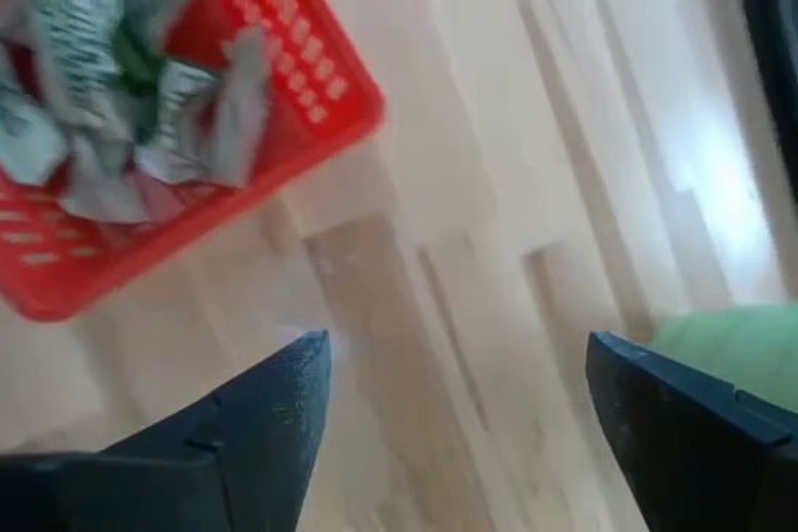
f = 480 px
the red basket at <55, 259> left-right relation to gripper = left
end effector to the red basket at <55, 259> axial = 4 centimetres
